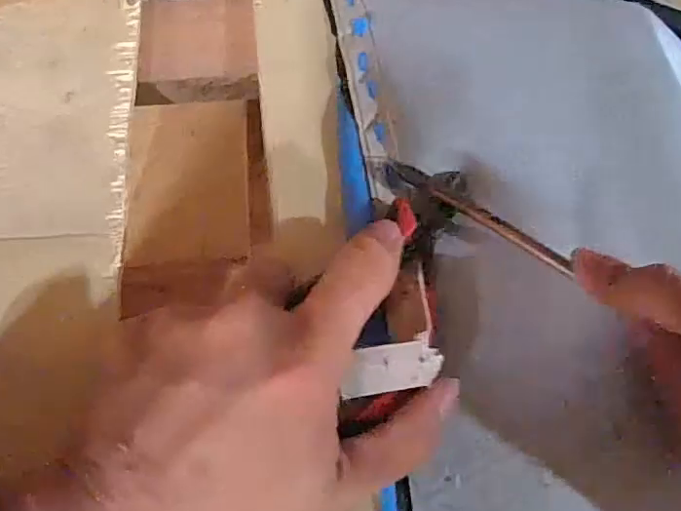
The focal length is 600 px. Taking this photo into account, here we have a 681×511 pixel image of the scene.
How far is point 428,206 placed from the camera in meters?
0.229

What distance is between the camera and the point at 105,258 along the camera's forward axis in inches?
8.22

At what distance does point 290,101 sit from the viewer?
248 mm

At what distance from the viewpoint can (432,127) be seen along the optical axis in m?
0.242

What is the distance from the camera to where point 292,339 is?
0.163 meters

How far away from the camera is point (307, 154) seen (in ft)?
0.782

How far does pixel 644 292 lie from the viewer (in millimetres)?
178

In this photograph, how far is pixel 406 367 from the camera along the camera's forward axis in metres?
0.180
